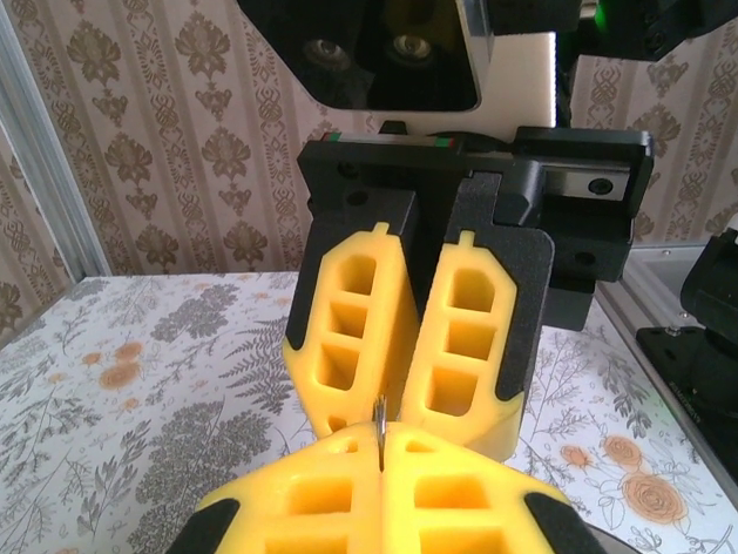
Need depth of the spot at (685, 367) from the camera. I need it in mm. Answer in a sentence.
The spot at (685, 367) appears at a camera distance of 424 mm.

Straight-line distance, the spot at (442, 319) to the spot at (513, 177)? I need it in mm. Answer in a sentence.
The estimated distance from the spot at (513, 177) to the spot at (442, 319) is 41 mm.

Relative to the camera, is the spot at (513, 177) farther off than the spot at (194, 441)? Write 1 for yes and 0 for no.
0

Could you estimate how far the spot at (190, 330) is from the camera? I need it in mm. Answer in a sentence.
The distance from the camera to the spot at (190, 330) is 546 mm.

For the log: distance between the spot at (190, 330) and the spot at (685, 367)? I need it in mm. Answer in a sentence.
The direct distance between the spot at (190, 330) and the spot at (685, 367) works out to 526 mm.

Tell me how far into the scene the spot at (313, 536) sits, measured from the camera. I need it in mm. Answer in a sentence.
In this image, the depth of the spot at (313, 536) is roughly 59 mm.

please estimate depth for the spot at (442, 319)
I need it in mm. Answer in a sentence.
The distance from the camera to the spot at (442, 319) is 107 mm.

